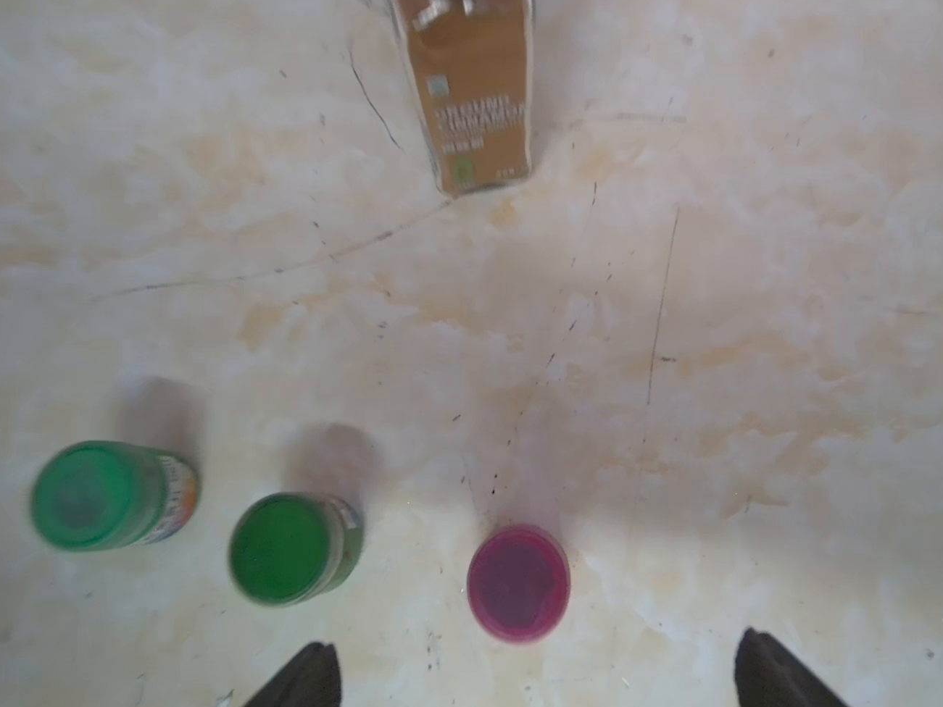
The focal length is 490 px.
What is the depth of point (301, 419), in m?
0.20
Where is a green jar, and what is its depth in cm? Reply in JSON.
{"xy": [114, 492], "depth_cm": 15.5}
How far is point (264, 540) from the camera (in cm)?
15.1
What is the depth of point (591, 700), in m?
0.18
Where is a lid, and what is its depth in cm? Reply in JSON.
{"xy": [520, 577], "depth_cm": 15.3}
